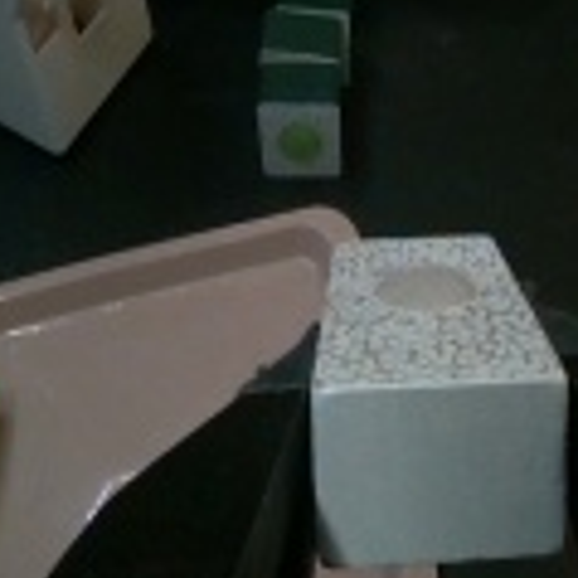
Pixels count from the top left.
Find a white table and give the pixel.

This image doesn't seem to have a white table in it.

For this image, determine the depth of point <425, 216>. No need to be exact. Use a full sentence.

Point <425, 216> has a depth from the camera of 39cm.

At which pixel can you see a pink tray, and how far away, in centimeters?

<80, 434>, 36cm

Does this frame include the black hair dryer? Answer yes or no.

no

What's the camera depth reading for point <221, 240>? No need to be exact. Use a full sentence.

The camera sees point <221, 240> at a depth of 38cm.

